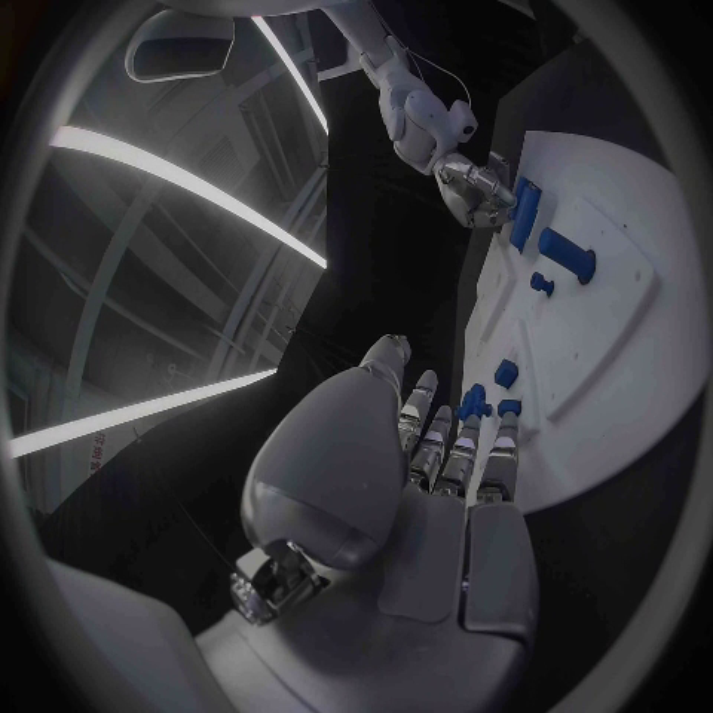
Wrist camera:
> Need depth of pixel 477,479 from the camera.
~17.1 centimetres
